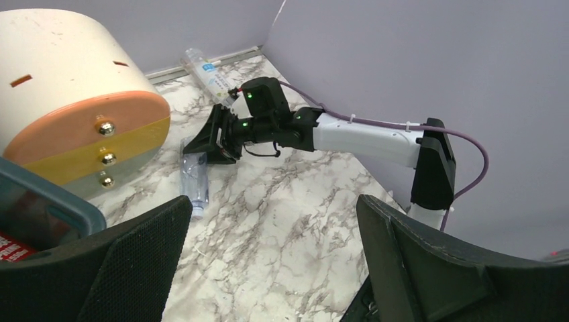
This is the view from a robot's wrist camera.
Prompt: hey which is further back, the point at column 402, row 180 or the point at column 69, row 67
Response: point at column 402, row 180

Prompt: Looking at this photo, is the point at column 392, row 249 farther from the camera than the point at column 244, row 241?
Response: no

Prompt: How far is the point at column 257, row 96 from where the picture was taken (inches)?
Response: 21.2

